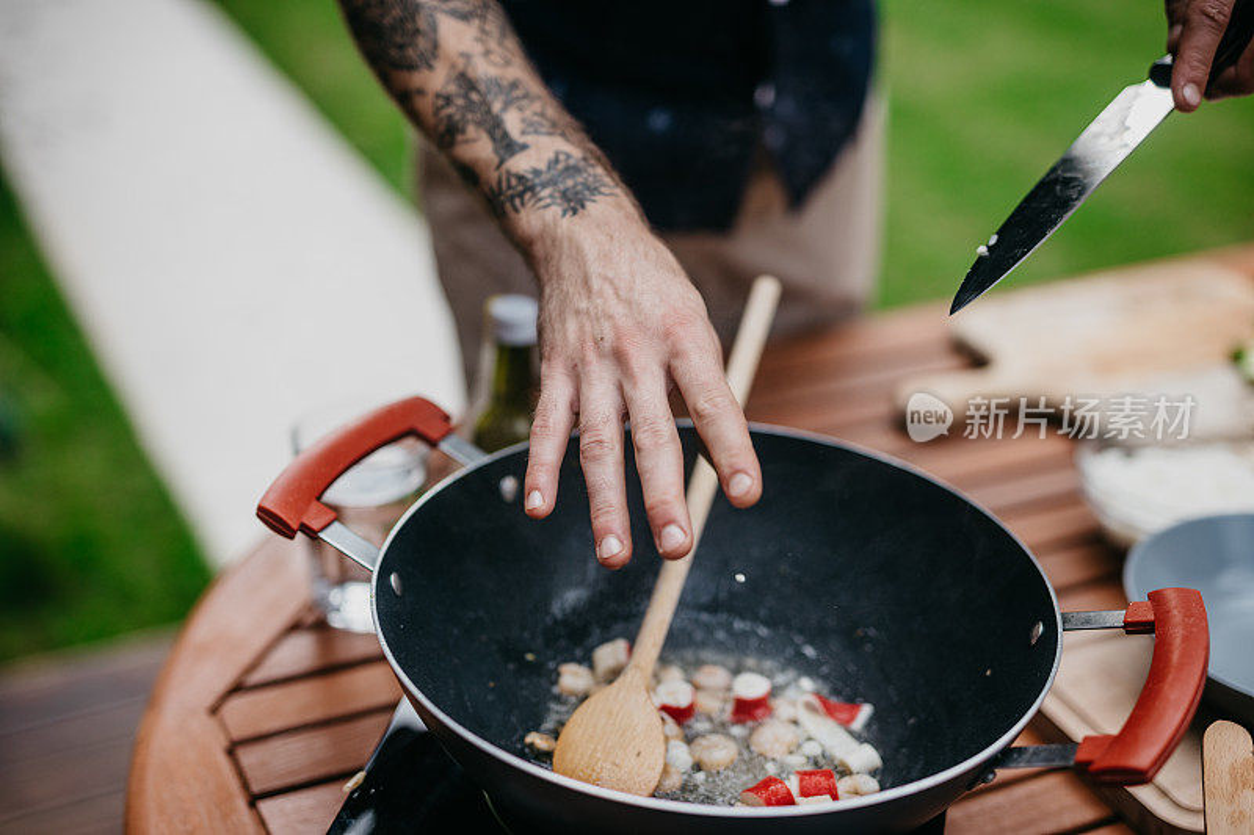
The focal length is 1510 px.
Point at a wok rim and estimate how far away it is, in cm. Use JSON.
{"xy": [713, 809], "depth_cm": 57.6}
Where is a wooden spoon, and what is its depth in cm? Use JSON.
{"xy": [629, 704], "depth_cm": 71.7}
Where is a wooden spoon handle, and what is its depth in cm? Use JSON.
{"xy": [707, 477], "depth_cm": 78.3}
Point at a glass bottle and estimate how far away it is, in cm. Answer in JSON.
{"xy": [508, 375], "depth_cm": 87.8}
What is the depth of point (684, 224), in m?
1.13
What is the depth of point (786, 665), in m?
0.80
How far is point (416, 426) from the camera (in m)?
0.76
